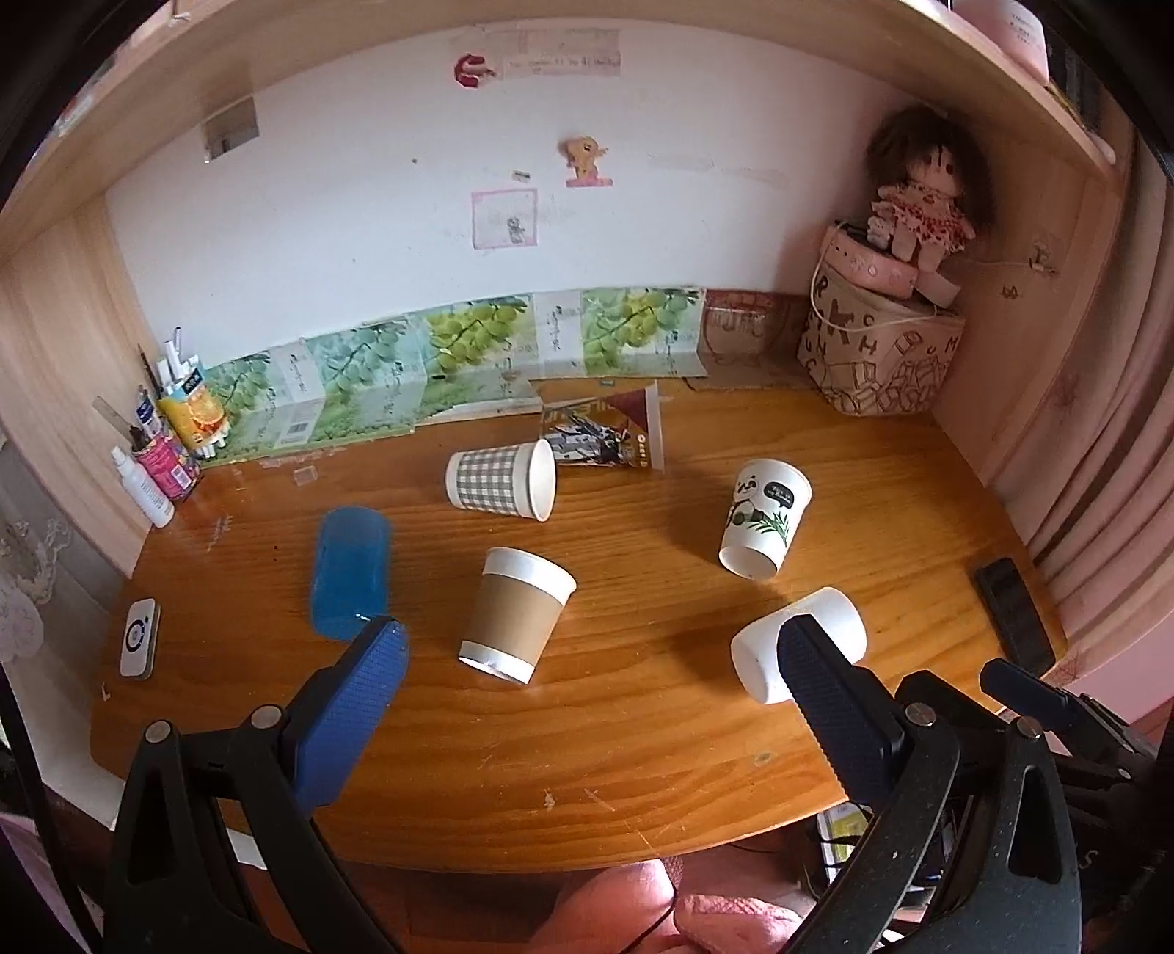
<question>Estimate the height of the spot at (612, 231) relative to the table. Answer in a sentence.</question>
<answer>Its height is 17.6 centimeters.</answer>
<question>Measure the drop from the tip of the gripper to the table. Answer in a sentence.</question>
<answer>The drop is 20.7 centimeters.</answer>
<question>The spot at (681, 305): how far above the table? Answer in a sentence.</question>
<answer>Its height is 7.9 centimeters.</answer>
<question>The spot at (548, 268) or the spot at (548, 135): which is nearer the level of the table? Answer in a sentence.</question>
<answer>The spot at (548, 268) is lower.</answer>
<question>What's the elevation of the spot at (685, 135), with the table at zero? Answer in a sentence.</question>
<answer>Its height is 29.7 centimeters.</answer>
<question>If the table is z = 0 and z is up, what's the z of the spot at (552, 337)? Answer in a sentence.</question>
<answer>It's 4.0 centimeters up.</answer>
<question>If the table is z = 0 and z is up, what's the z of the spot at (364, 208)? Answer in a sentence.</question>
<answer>Its height is 24.4 centimeters.</answer>
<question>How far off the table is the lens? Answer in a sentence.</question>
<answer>It's 32.9 centimeters up.</answer>
